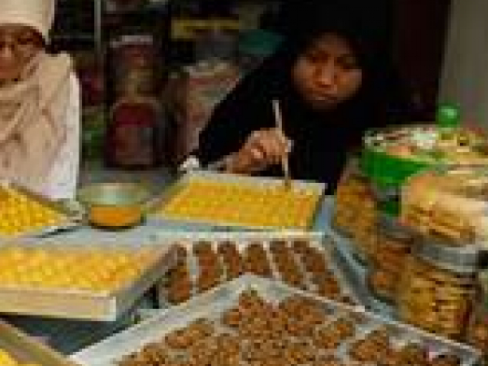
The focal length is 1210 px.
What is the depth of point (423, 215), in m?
1.292
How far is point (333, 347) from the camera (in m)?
1.320
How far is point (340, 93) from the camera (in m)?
2.122
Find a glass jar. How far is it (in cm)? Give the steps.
Pixel: (355, 208)
Edges: (351, 159), (359, 259)
Size in the image = sqrt((359 - 351)^2 + (259 - 159)^2) = 100 px
Real size ≈ 13.8 cm
Distance = focal length * real size / size in the image = 1210 * 13.8 / 100 = 167.0 cm
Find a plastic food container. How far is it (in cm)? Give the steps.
Pixel: (439, 286)
Edges: (430, 331), (446, 244)
Size in the image = sqrt((446 - 430)^2 + (331 - 244)^2) = 88 px
Real size ≈ 9.6 cm
Distance = focal length * real size / size in the image = 1210 * 9.6 / 88 = 132.0 cm
